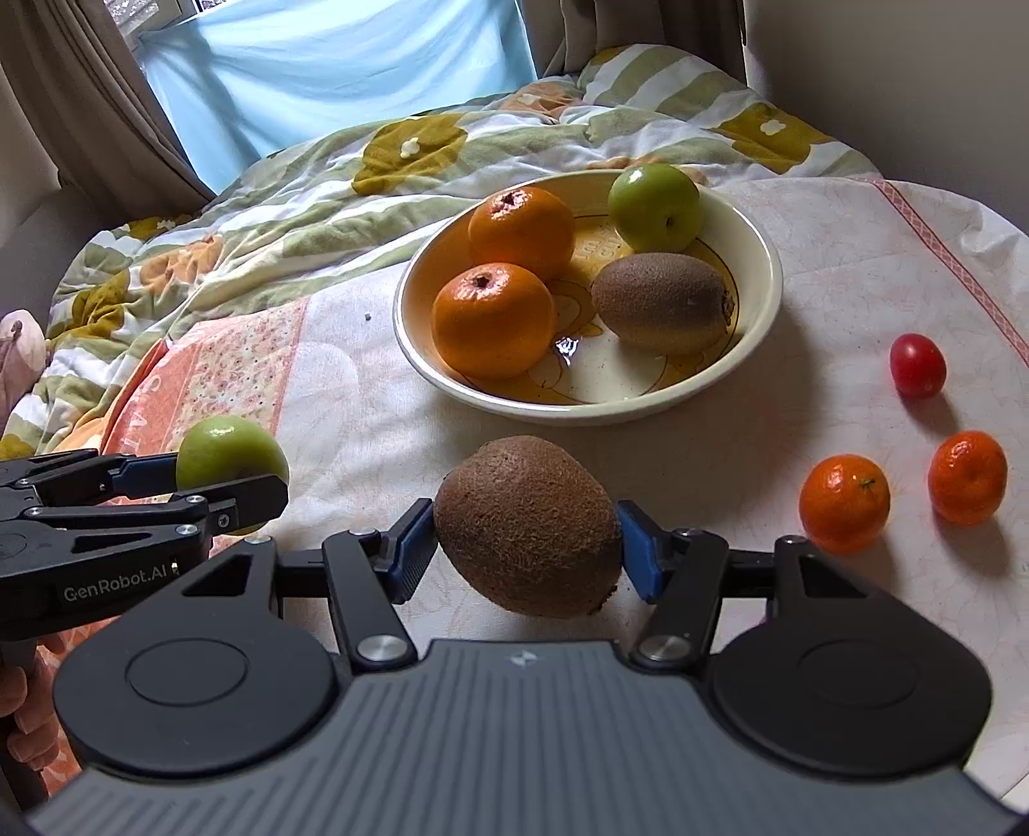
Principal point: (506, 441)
**Question:** How many m is the kiwi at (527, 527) from the camera along each axis? The axes are x right, y down, z forward; give signed x, y, z.
**Answer:** (0.002, 0.033, 0.117)

